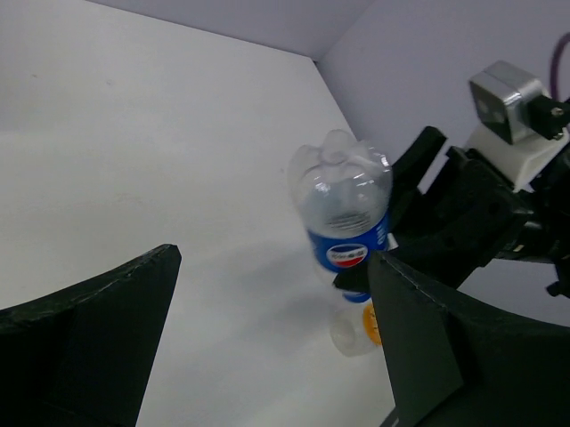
[INFO] closer to camera (point [476, 285] vs point [108, 342]): Point [108, 342].
[INFO] direct distance point [108, 342]–point [292, 232]: 44 centimetres.
[INFO] point [393, 302] distance to camera: 11 centimetres.
[INFO] point [292, 232] z distance from camera: 53 centimetres.
[INFO] point [41, 182] camera distance: 34 centimetres.
[INFO] line length point [122, 253] to point [478, 253]: 32 centimetres.
[INFO] point [478, 253] camera depth: 22 centimetres.
[INFO] Euclidean distance point [476, 285] to point [41, 182]: 77 centimetres.
